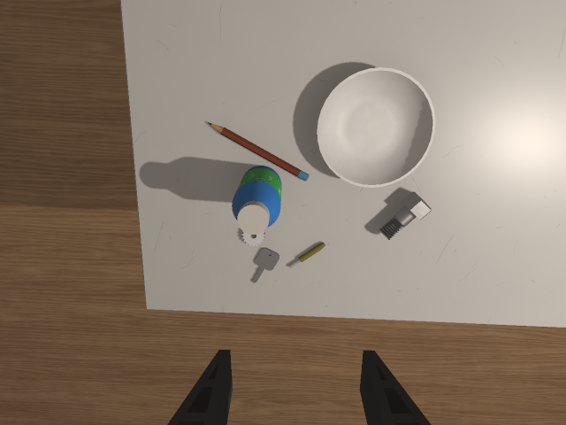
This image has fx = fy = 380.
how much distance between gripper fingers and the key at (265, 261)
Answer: 15.5in
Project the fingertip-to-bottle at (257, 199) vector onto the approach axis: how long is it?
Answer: 10.2in
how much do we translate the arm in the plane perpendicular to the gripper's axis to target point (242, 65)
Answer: 2.1in to the left, then 3.5in up
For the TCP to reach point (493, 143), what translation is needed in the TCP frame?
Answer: 9.7in to the right, then 0.1in up, then 14.5in forward
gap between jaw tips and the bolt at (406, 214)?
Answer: 15.0in
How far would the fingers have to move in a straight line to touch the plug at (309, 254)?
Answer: 15.2in
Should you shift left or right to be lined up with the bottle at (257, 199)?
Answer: left
